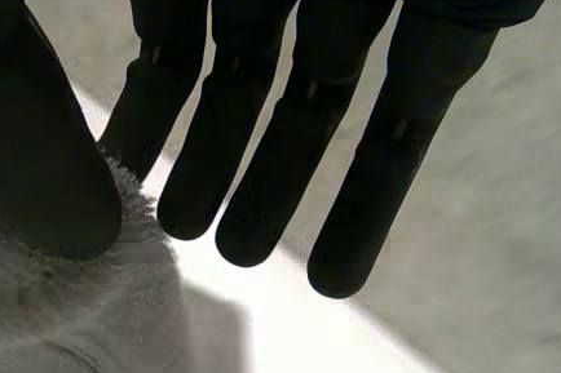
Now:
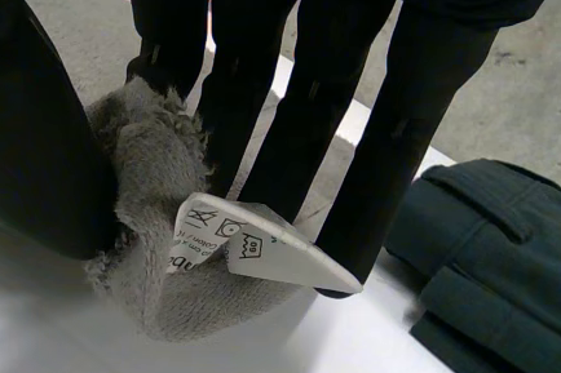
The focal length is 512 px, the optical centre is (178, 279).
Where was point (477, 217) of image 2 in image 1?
out of view
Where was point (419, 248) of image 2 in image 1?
out of view
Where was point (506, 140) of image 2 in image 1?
out of view
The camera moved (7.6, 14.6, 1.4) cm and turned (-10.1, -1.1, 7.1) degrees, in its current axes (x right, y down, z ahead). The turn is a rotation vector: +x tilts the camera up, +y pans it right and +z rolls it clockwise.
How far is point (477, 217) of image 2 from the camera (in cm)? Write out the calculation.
Match in image 1: out of view, so can't triangulate
Depth ≈ 22.7 cm
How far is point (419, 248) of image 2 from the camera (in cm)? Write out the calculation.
Match in image 1: out of view, so can't triangulate
Depth ≈ 23.6 cm
